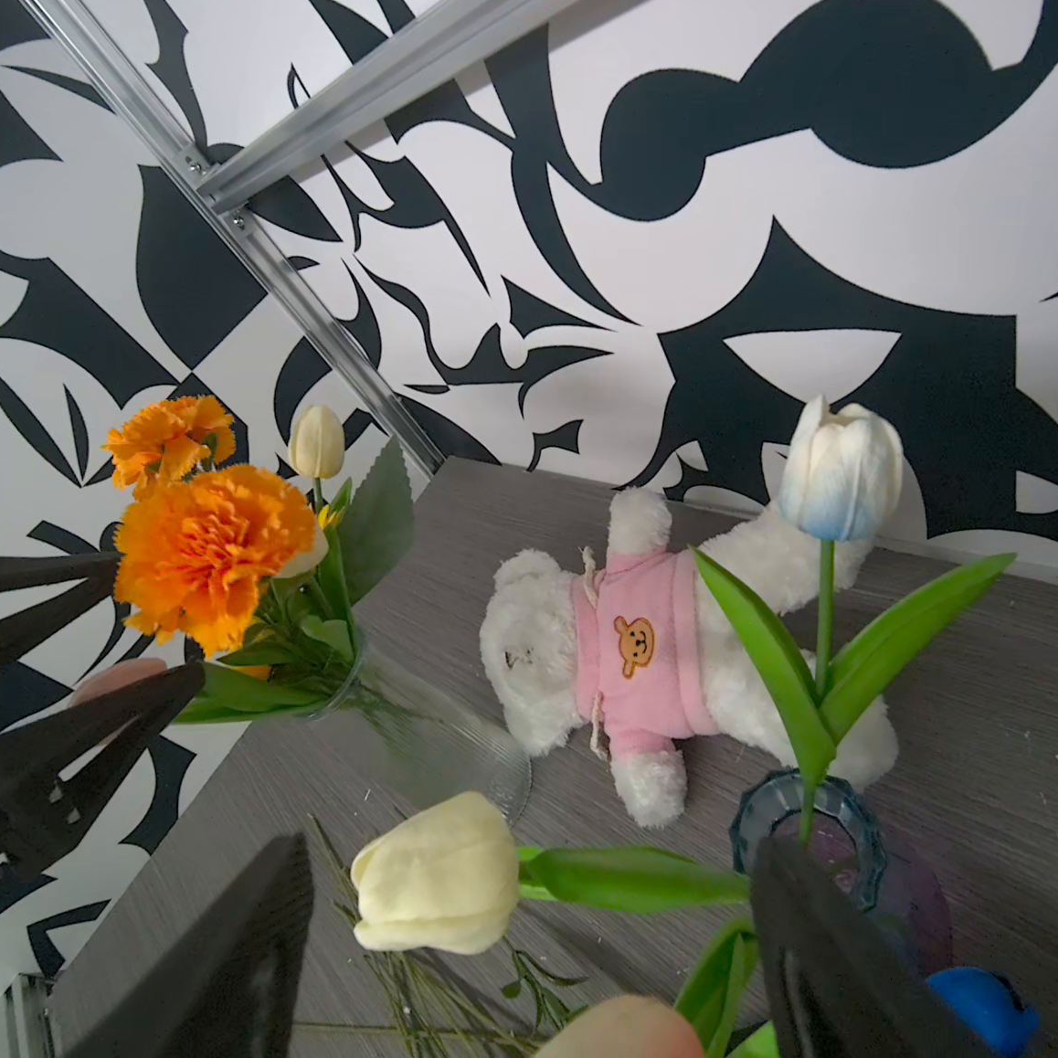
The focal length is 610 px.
How long would the cream tulip at (437,872) be if I held it up to a ruler? No need to be exact. Don't use digits. Answer: Four centimetres
If I'm looking through this camera, how far away is the cream tulip at (437,872)? No need to be exact. Don't use digits. Answer: Fifteen centimetres
